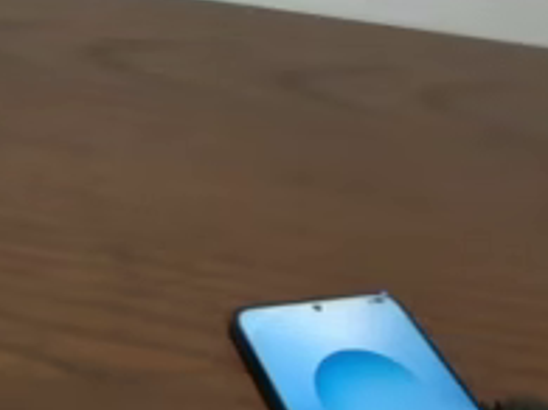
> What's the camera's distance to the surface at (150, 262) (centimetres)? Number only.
37.9
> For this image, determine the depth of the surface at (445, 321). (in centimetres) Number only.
40.5
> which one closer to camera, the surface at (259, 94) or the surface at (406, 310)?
surface at (406, 310)
